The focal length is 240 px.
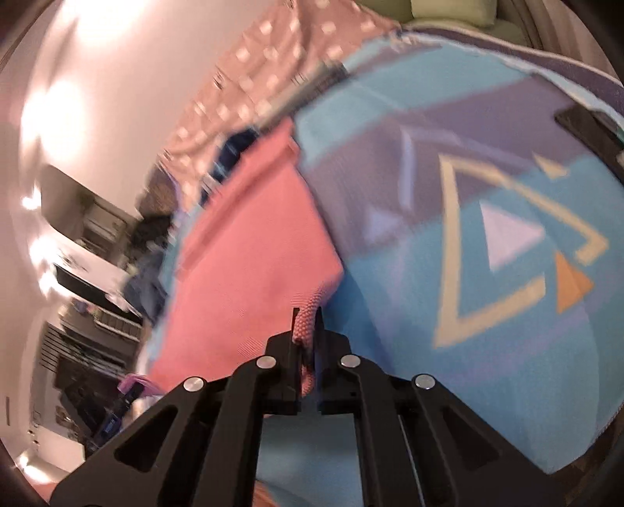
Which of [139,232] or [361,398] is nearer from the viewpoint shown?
[361,398]

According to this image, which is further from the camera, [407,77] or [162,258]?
[162,258]

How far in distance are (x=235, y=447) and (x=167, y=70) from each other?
1714mm

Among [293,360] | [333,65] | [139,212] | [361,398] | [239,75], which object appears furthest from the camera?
[139,212]

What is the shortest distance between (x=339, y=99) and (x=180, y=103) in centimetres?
132.9

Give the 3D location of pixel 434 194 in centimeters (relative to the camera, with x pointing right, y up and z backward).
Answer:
(8.9, 4.2, -15.0)

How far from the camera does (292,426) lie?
13.8 cm

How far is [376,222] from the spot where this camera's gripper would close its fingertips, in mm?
90

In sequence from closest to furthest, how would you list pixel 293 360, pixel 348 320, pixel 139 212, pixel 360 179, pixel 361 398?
pixel 361 398
pixel 293 360
pixel 348 320
pixel 360 179
pixel 139 212

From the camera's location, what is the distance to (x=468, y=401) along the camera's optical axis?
8.0 cm

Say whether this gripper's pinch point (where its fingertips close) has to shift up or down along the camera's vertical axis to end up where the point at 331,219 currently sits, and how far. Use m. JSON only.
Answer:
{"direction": "up", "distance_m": 0.067}

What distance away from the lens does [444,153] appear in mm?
160

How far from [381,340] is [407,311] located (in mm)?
23

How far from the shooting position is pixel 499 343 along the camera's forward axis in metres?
0.083

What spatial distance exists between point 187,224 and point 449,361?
1.127m

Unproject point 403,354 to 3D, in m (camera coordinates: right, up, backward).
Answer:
(0.052, -0.056, -0.117)

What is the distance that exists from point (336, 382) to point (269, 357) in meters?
0.028

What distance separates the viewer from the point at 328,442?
11.4 centimetres

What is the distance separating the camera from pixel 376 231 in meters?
0.171

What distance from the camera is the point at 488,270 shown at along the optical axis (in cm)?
10.5

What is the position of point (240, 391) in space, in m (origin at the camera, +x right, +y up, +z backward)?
(-0.022, -0.043, -0.064)

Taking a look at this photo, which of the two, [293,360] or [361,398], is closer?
[361,398]

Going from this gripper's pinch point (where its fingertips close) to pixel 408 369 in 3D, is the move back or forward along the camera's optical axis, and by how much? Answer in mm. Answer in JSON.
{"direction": "back", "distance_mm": 19}

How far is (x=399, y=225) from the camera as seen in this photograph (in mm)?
160

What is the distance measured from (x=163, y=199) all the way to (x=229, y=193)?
1.275 metres

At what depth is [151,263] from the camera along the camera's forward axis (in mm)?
1073

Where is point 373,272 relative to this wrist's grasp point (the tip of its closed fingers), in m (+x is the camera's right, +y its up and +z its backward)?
(0.042, 0.024, -0.029)
